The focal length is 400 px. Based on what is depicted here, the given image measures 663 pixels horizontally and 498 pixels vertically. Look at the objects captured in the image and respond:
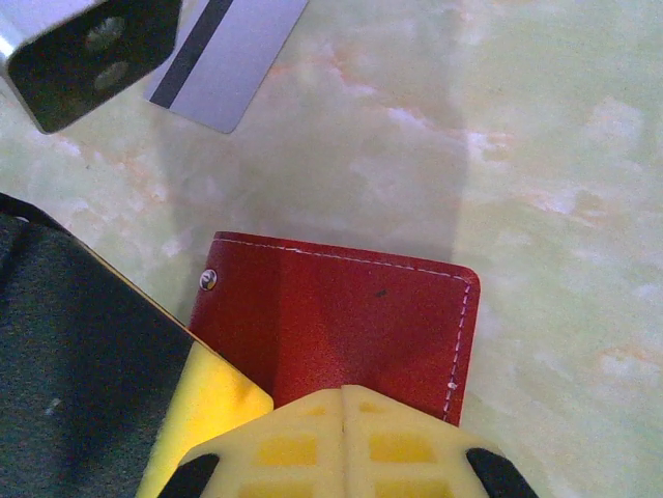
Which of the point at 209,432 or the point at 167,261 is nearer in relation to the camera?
the point at 209,432

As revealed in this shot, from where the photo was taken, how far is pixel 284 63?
0.155 metres

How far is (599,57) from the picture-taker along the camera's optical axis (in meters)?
0.118

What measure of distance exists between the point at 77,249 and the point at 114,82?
2.28 inches

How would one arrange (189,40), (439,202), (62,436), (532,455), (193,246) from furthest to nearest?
(189,40) > (193,246) > (439,202) > (532,455) > (62,436)

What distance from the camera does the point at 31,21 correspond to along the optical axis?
71mm

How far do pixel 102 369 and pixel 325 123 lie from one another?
0.104 m

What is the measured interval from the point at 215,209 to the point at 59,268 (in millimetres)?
82

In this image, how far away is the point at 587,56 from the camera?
0.119 m

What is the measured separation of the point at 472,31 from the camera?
13.3 cm

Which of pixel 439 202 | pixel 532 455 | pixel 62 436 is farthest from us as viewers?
pixel 439 202

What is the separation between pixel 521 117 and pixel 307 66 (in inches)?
3.09

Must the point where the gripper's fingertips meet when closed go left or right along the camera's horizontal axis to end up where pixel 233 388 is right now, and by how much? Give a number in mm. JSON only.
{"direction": "left", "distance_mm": 23}

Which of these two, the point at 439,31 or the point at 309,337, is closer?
the point at 309,337

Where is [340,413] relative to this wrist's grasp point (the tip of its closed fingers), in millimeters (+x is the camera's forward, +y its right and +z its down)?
(-16, -1, -5)

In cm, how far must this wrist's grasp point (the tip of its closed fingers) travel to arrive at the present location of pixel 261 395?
2.0

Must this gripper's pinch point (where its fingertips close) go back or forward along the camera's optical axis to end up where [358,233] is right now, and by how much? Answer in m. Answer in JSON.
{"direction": "forward", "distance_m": 0.035}

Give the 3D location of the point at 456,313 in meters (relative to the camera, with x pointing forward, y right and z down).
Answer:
(0.098, 0.030, 0.016)

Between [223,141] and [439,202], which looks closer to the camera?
[439,202]

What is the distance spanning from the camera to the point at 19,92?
0.264 feet

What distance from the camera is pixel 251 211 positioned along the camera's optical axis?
14.2 centimetres

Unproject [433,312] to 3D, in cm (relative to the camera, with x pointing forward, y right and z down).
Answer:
(9.9, 2.4, 1.5)

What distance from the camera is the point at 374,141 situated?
134mm

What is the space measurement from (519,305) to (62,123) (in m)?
0.128

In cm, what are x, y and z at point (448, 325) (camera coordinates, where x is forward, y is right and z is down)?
(9.7, 2.7, 1.8)

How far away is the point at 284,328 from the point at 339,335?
16 mm

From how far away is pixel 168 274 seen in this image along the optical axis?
14.7 centimetres
